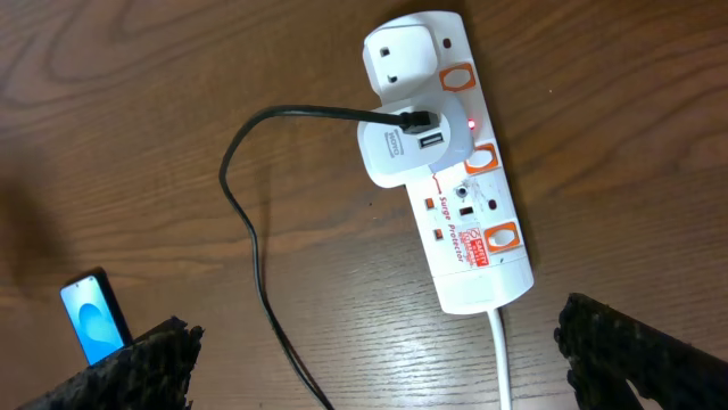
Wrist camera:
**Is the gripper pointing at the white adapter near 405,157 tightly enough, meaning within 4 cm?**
Yep

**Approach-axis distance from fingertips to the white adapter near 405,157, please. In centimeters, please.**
Close to 14.1 cm.

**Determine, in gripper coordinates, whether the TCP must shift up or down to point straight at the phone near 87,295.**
Move down.

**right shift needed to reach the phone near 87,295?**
Nope

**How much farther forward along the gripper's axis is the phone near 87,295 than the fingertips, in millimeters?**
Approximately 252 mm.

